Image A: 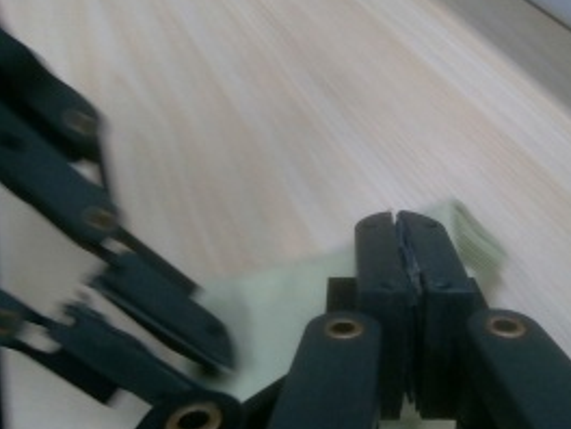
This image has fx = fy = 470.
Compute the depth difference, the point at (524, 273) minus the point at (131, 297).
About 2.2 cm
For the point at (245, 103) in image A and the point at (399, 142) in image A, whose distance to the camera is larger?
The point at (245, 103) in image A
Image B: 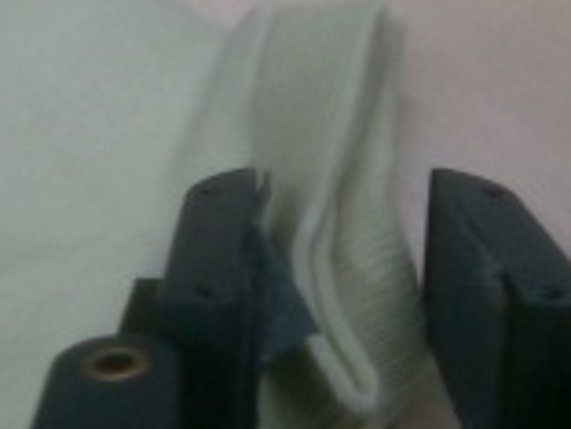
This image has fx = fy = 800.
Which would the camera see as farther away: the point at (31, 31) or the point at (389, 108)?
The point at (31, 31)
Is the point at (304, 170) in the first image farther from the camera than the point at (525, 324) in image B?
Yes
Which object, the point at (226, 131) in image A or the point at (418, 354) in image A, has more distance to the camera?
The point at (226, 131) in image A
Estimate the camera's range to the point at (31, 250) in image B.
About 11.4 cm
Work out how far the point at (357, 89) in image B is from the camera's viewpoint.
About 10.8 cm
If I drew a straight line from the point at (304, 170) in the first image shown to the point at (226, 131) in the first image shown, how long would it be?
About 4.3 cm
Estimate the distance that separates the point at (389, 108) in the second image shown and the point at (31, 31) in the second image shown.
About 6.8 cm
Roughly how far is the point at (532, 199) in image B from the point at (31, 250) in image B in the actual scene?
About 8.0 cm
